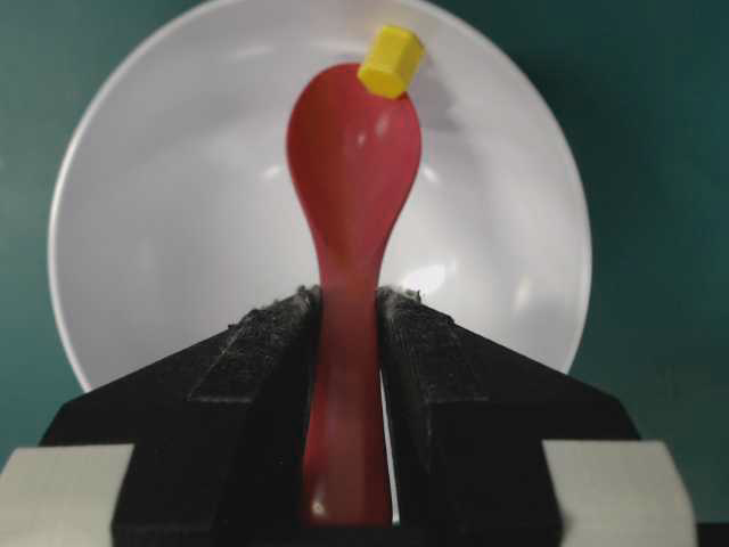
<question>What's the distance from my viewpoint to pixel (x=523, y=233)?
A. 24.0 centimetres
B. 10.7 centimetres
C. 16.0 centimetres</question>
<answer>A</answer>
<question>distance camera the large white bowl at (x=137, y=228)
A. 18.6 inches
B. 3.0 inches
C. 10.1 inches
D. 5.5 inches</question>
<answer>C</answer>
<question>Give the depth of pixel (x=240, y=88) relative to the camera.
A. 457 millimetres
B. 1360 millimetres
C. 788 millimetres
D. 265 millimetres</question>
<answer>D</answer>
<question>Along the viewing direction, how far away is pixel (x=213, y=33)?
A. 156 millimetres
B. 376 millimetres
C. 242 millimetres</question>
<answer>C</answer>
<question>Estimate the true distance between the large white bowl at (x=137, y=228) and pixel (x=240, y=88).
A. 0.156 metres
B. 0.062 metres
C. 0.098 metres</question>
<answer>B</answer>
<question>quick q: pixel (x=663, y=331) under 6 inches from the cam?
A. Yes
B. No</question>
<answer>B</answer>
